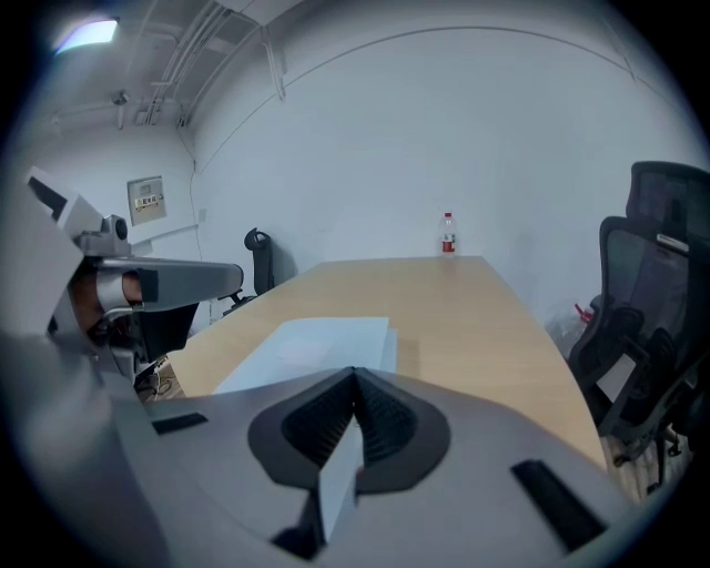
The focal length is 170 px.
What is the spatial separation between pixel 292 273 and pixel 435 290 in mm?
1143

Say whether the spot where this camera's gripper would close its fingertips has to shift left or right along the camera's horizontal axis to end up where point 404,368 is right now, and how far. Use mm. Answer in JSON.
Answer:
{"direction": "right", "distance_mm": 88}

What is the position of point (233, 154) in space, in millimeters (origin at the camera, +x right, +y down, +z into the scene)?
(-1145, -1196, 1097)

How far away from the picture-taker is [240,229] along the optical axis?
1398mm

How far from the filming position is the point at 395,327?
14.82 inches

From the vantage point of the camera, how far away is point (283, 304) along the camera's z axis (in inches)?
23.93

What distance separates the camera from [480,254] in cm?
75.3

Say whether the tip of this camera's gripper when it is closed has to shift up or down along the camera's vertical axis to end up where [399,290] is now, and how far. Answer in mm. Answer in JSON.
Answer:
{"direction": "up", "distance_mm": 32}

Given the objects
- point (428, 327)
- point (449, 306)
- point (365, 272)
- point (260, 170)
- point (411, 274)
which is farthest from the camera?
point (260, 170)

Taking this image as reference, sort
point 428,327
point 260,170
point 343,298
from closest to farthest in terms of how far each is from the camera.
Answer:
point 428,327, point 343,298, point 260,170

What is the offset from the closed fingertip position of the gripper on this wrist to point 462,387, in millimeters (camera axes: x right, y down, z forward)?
(164, 103, 97)

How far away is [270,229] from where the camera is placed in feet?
4.064

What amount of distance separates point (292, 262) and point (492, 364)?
1335 millimetres

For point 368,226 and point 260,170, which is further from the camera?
point 260,170

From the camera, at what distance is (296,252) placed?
1224mm

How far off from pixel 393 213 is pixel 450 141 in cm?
47.7

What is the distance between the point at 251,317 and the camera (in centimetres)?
54.0

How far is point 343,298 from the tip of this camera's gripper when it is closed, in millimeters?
463

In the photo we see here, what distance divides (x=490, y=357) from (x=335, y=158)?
1.122 m

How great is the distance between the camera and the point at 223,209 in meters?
1.404

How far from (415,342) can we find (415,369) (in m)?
0.070

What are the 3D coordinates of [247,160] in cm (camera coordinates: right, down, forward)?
(-92.3, -104.4, 106.5)

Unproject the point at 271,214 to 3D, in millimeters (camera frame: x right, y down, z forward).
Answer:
(-681, -549, 1178)

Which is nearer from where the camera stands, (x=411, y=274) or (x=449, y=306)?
(x=449, y=306)

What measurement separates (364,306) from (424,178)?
2.351ft

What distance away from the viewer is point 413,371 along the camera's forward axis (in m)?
0.255

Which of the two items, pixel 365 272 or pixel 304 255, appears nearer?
pixel 365 272
